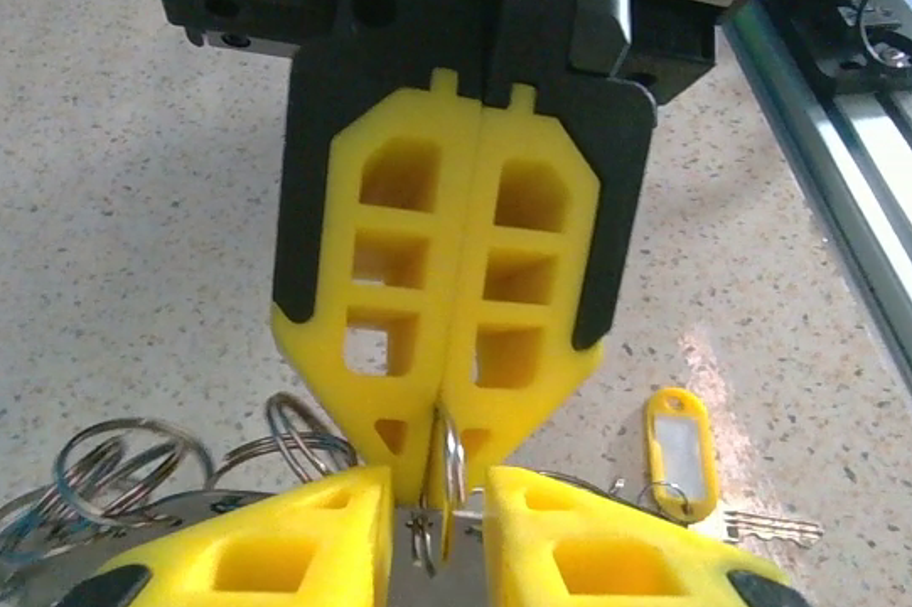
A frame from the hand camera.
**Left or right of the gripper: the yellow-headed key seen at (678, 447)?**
right

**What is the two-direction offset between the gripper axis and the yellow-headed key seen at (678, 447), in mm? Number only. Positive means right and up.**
(86, -93)

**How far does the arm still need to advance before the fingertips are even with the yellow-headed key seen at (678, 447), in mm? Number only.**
112

